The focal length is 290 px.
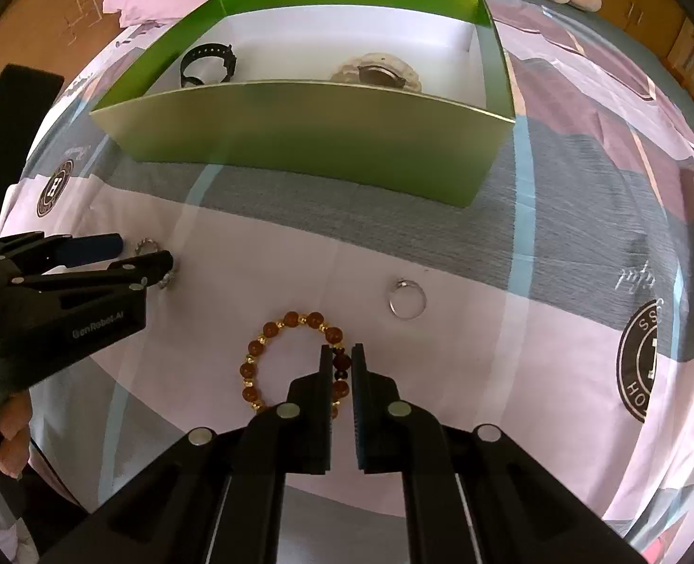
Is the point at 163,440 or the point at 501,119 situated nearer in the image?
the point at 501,119

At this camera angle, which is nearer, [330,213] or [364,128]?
[364,128]

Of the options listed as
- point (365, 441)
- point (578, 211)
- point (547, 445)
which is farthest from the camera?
point (578, 211)

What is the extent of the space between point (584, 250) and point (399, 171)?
0.131 metres

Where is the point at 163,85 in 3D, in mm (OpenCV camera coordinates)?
(-166, -178, 178)

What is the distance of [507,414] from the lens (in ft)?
0.393

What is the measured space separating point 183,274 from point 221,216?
0.138 ft

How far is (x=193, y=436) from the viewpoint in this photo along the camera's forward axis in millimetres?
64

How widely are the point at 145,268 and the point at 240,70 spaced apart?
20.6cm

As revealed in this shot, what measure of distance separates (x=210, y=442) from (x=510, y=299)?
0.480ft

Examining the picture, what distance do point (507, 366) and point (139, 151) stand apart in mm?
287

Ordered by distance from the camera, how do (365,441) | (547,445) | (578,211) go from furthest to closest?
(578,211) → (547,445) → (365,441)

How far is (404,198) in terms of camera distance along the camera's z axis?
155mm

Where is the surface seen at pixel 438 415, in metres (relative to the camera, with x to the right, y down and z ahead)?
(0.044, 0.064, 0.123)

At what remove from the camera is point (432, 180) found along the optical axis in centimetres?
13.8

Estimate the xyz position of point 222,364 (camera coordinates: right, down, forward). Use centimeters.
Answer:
(-6.4, 4.3, 13.6)

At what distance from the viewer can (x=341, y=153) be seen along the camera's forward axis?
0.449ft

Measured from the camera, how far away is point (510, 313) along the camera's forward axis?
13.4 cm

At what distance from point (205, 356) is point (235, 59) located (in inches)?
9.87

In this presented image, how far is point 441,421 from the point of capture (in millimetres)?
122

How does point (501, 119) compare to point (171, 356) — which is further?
point (171, 356)

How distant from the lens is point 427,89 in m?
0.181

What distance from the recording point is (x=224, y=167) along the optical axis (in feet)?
0.560
